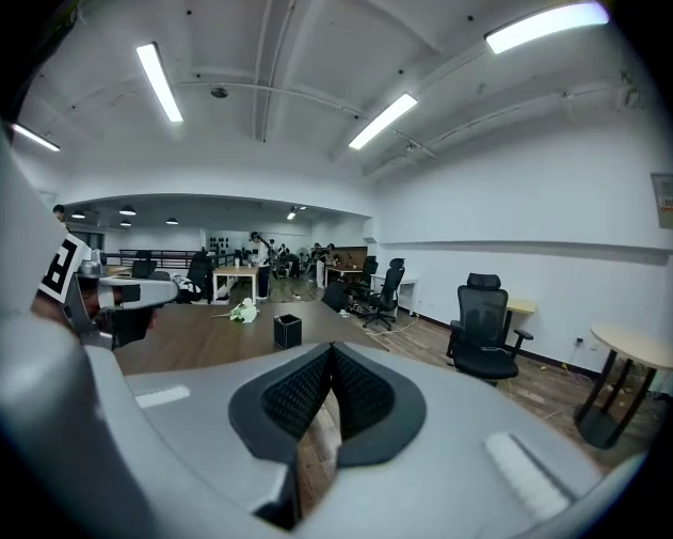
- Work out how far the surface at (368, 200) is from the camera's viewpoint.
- Around 369.1 cm.
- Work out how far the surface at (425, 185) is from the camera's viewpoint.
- Around 259.7 cm.
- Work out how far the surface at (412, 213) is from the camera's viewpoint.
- Around 292.7 cm.
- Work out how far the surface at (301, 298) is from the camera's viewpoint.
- Around 388.6 cm.
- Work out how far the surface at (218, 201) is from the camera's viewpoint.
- Around 431.0 cm.
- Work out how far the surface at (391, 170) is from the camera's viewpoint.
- Around 323.9 cm.
